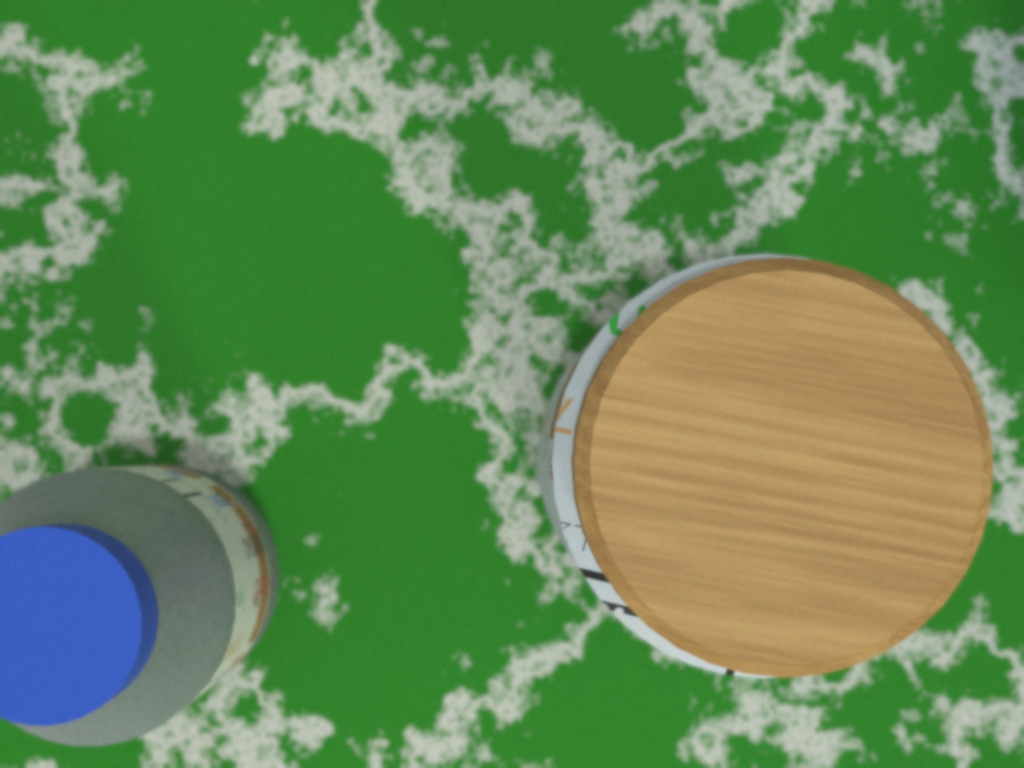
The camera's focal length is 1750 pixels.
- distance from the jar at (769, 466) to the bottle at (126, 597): 9.9 centimetres
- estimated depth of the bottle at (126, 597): 26.5 centimetres
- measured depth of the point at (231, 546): 31.2 centimetres
